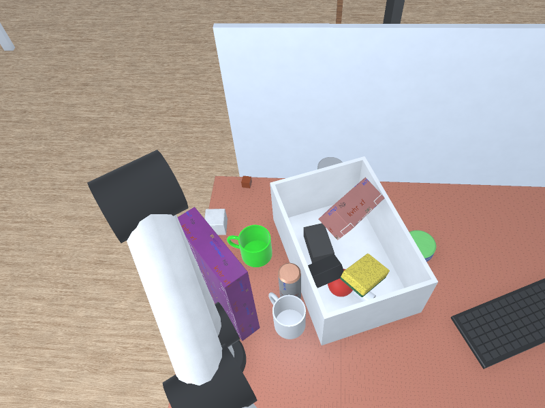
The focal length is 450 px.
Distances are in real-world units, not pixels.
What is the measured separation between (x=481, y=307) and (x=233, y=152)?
1.562 metres

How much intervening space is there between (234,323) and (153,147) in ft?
5.287

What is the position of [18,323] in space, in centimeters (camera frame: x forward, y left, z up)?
(189.0, 106.1, -50.0)

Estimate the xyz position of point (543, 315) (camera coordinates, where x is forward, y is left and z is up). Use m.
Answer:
(1.068, -0.640, -0.263)

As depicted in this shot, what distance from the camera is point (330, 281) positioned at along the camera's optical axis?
1076 mm

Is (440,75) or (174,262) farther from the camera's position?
(440,75)

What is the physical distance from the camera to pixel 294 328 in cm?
103.1

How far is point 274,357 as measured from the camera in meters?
1.062

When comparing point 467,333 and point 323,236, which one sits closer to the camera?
point 467,333

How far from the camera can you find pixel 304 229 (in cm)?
120.1

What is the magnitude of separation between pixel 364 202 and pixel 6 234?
1844 millimetres

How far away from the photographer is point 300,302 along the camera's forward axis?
1.054 m

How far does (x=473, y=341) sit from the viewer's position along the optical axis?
1.042 meters

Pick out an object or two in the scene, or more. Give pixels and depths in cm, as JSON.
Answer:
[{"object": "box", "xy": [325, 270], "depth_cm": 106.2}, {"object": "sponge", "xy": [364, 275], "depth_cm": 105.6}, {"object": "can", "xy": [289, 280], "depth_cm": 102.7}, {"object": "keyboard", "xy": [505, 324], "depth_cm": 106.3}]

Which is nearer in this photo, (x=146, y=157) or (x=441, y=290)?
(x=146, y=157)

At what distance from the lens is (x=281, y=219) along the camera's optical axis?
1.141 metres

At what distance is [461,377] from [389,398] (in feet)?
0.564

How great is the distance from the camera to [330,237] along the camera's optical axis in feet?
4.063
